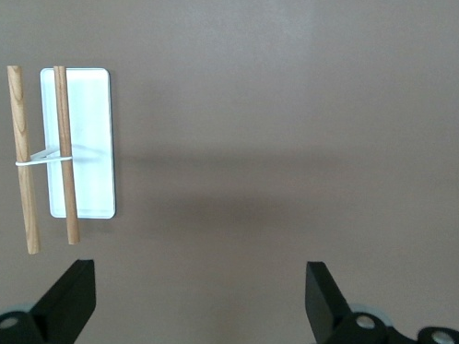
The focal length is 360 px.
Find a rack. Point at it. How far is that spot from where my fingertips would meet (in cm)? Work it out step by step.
Where the fingertips would meet: pixel (202, 266), depth ≈ 16.4 cm
Rack: pixel (65, 150), depth ≈ 46.1 cm
Ahead = object depth − fingertip depth = 46.1 − 16.4 = 29.7 cm
Right of the fingertips ≈ -19.6 cm
Down from the fingertips ≈ -3.7 cm
Total distance = √(ahead² + right² + down²) = √(29.7² + (-19.6)² + (-3.7)²) = 35.8 cm
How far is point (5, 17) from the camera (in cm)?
54.1
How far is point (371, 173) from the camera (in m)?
0.550
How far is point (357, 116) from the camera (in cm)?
53.8
